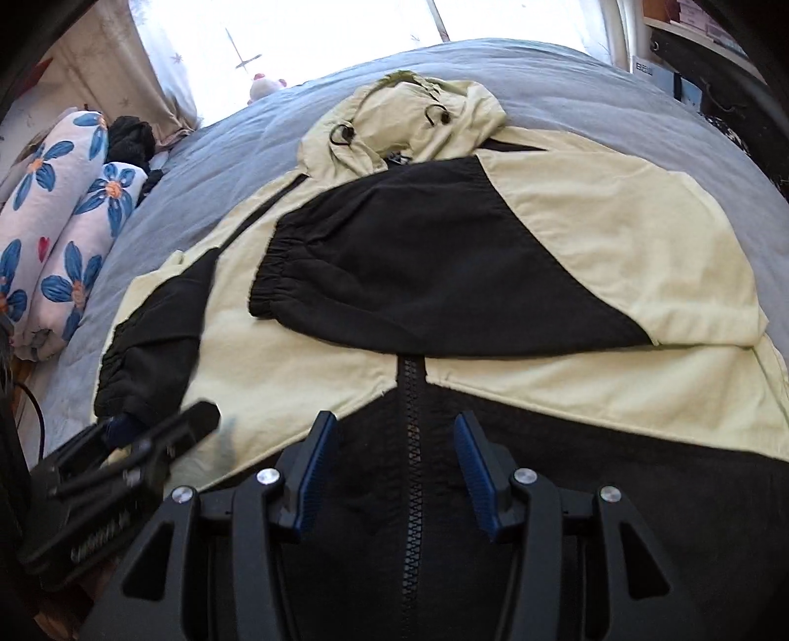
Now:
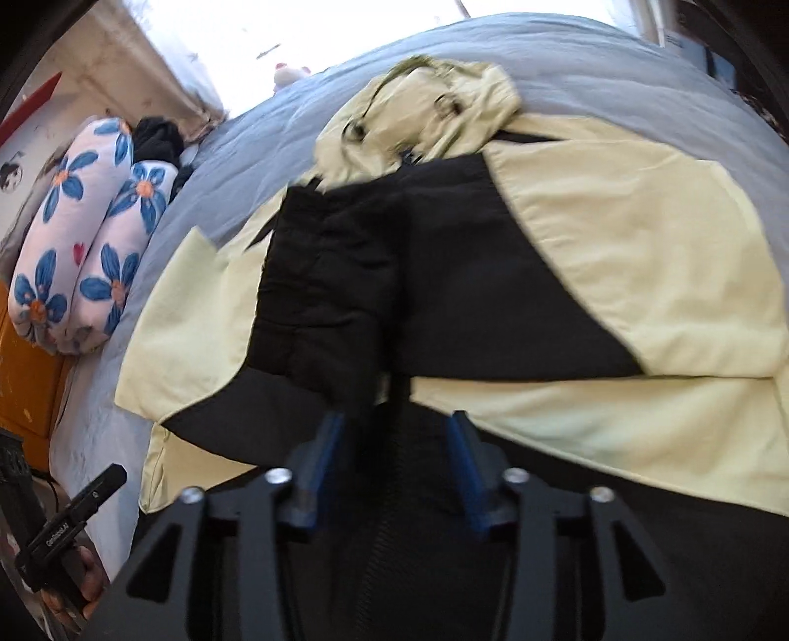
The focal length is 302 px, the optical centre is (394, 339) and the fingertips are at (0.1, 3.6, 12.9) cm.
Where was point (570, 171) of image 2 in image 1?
[557, 176]
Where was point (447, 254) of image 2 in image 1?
[450, 241]
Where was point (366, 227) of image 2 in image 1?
[365, 215]
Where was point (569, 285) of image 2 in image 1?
[568, 270]
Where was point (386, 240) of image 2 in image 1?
[386, 229]
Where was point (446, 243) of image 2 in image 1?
[448, 232]
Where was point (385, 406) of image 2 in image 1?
[396, 390]
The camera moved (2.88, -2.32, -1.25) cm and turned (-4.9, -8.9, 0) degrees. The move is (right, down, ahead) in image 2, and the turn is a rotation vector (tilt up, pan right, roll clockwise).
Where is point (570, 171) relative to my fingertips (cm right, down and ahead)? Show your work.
Same point in image 1: (557, 176)
Lens distortion: large, but it has little effect on this depth
Without the rotation = (557, 176) rotated by (4.9, 8.9, 0) degrees = (636, 120)
Disparity in x = 636 - 570 = 66 px
Pixels from centre = 636 - 394 = 242 px
Depth = (focal length * move right - pixels from centre * move ahead) / disparity = (302 * 2.88 - 242 * (-1.25)) / 66 = (869.76 - (-302.5)) / 66 = 1172.26 / 66 = 17.8 cm
Right of the camera ≈ 13.6 cm
Down from the camera ≈ -13.0 cm
Offset = (right, down, depth) - fingertips = (13.6, -13.0, 17.8) - (0.1, 3.6, 12.9) = (13.5, -16.6, 4.9) cm
Would closing now pinch that exact spot? no
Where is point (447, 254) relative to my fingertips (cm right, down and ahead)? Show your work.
Same point in image 1: (450, 241)
Lens distortion: small
Without the rotation = (450, 241) rotated by (4.9, 8.9, 0) degrees = (503, 207)
Disparity in x = 503 - 447 = 56 px
Pixels from centre = 503 - 394 = 109 px
Depth = (focal length * move right - pixels from centre * move ahead) / disparity = (302 * 2.88 - 109 * (-1.25)) / 56 = (869.76 - (-136.25)) / 56 = 1006.01 / 56 = 18.0 cm
Right of the camera ≈ 3.3 cm
Down from the camera ≈ -5.3 cm
Offset = (right, down, depth) - fingertips = (3.3, -5.3, 18.0) - (0.1, 3.6, 12.9) = (3.2, -8.9, 5.1) cm
Would closing now pinch that exact spot? no
